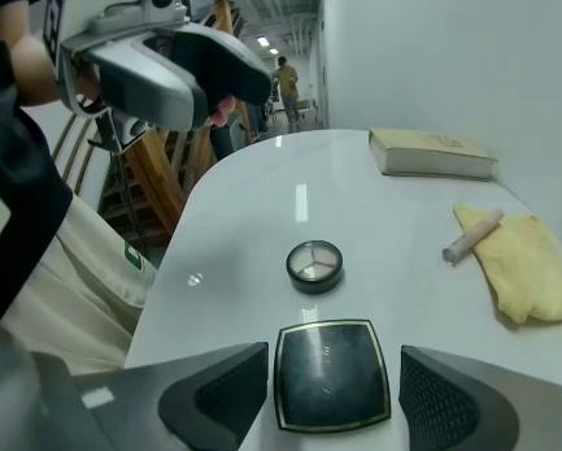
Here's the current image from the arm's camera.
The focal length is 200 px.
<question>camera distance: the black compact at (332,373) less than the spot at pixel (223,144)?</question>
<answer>Yes.</answer>
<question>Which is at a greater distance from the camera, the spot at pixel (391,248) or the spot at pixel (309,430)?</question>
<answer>The spot at pixel (391,248).</answer>
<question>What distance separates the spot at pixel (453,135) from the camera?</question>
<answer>31.5 cm.</answer>
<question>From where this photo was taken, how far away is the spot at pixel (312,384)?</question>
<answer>9.0 cm.</answer>
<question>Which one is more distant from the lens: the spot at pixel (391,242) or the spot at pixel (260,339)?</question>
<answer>The spot at pixel (391,242).</answer>
